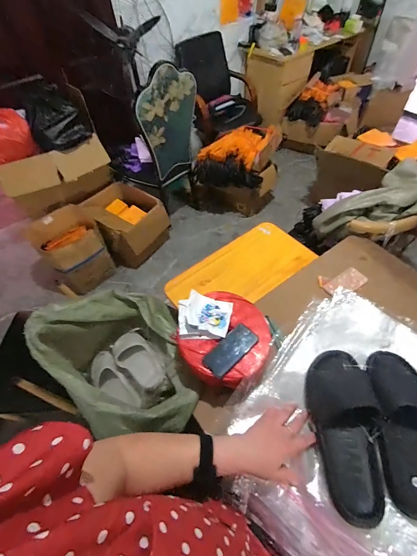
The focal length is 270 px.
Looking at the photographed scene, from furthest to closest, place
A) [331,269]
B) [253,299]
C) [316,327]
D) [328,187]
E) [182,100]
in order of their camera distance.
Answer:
1. [328,187]
2. [182,100]
3. [331,269]
4. [253,299]
5. [316,327]

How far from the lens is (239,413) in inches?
21.80

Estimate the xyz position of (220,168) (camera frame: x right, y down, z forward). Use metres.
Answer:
(0.094, -0.870, 2.145)

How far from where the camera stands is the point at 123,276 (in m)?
2.068

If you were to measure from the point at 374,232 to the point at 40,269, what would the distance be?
82.14 inches

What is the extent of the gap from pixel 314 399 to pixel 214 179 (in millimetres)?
1991

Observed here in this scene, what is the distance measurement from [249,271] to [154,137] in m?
1.107

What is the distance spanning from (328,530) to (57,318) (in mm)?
800

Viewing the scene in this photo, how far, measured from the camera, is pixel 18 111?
188.1cm

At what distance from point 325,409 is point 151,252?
5.950 ft

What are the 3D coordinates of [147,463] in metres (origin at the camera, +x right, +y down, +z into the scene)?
(-0.090, 0.273, 0.398)

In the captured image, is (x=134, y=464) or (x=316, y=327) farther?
(x=316, y=327)

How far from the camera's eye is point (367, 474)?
0.451 meters

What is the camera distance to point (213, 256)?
1.205 m

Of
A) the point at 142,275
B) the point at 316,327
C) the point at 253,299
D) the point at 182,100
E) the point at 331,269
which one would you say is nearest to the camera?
the point at 316,327

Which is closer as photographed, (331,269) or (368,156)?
(331,269)

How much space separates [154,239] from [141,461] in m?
1.767

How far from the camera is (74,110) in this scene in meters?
1.802

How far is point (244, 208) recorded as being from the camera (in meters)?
2.353

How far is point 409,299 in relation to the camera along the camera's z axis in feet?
3.120

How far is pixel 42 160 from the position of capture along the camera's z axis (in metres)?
1.907

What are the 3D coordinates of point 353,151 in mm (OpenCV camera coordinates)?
(1210, -1060, 2258)

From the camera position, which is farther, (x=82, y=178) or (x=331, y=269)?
(x=82, y=178)
